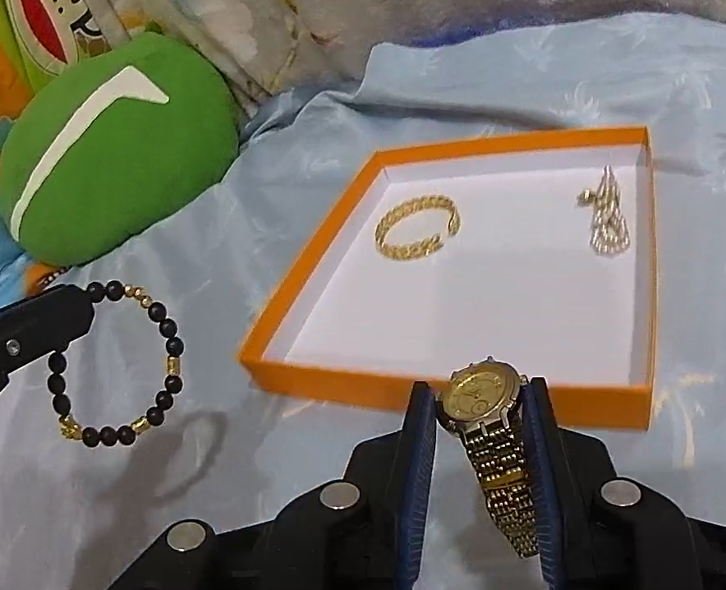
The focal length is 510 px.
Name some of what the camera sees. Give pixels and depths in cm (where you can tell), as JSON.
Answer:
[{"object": "black bead bracelet", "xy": [117, 360]}, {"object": "round green cushion", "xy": [117, 147], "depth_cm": 54.2}, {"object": "gold bracelet", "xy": [414, 227]}, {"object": "orange box", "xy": [444, 387]}]

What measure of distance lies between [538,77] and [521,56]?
0.112 feet

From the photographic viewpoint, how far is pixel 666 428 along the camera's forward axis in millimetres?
176

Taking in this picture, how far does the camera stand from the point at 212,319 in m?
0.362

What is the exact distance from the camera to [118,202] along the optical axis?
0.545 meters

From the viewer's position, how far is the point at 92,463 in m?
0.299

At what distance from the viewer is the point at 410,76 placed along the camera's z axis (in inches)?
16.95

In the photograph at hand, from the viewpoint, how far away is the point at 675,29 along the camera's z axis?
0.983 feet

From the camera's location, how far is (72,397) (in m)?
0.365

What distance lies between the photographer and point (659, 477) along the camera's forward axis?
16.4 cm

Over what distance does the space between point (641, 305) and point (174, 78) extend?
0.586 m

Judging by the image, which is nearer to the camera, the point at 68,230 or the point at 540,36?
the point at 540,36

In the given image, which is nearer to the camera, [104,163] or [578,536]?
[578,536]

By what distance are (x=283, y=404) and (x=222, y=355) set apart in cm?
7.4

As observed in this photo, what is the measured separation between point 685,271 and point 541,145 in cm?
14.2

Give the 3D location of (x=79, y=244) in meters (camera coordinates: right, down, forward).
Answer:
(-0.352, -0.055, 0.551)

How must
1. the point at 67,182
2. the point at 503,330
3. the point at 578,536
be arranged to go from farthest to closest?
1. the point at 67,182
2. the point at 503,330
3. the point at 578,536

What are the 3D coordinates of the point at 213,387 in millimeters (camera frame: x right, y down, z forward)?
(-96, 57, 308)
